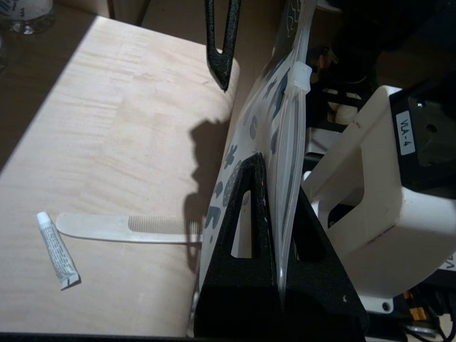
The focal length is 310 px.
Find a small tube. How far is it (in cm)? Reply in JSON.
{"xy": [57, 251], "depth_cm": 26.3}
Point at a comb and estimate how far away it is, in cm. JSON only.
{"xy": [122, 229], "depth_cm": 29.0}
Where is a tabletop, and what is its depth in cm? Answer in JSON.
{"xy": [89, 142], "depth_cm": 32.7}
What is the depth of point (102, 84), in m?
0.366
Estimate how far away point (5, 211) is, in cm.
27.8
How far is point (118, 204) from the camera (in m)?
0.304
